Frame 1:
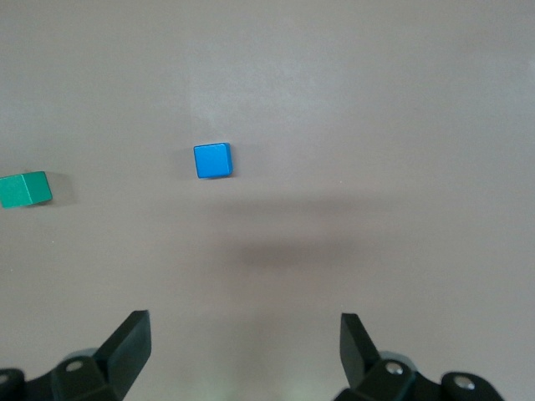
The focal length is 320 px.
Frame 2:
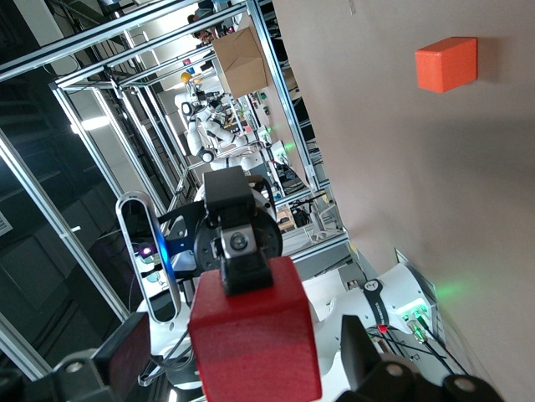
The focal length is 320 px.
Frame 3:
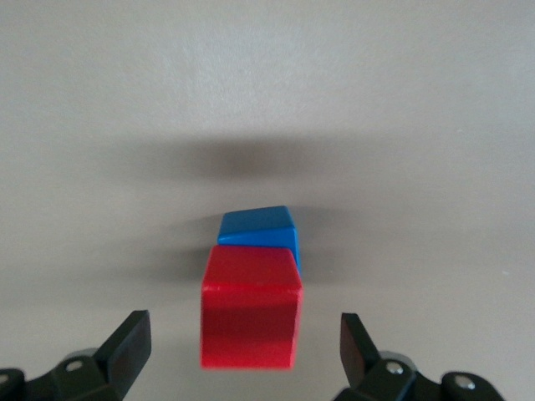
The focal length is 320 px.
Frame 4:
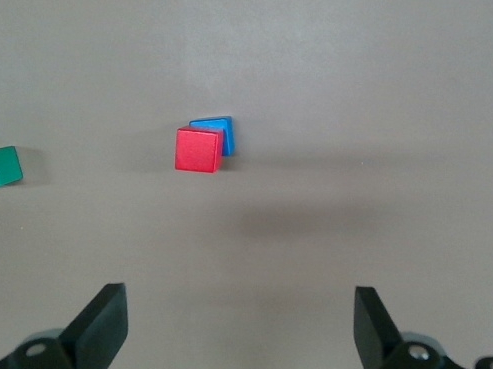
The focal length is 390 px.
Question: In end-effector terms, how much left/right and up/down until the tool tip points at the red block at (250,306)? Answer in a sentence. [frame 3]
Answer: Adjust 2 mm to the right and 11 mm up.

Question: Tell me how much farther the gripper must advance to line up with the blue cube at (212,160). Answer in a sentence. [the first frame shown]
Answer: That'd be 347 mm.

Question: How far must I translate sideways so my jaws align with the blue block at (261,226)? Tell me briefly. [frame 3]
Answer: Around 6 mm to the right.

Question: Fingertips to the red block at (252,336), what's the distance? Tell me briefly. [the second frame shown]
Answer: Looks like 34 mm.

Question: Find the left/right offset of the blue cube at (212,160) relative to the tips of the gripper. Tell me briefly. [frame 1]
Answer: For the blue cube at (212,160): 74 mm to the left.

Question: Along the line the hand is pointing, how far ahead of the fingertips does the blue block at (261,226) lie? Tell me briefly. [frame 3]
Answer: 52 mm.

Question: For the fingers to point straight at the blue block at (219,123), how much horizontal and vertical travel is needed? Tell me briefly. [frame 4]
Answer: Just 51 mm to the left and 59 mm up.

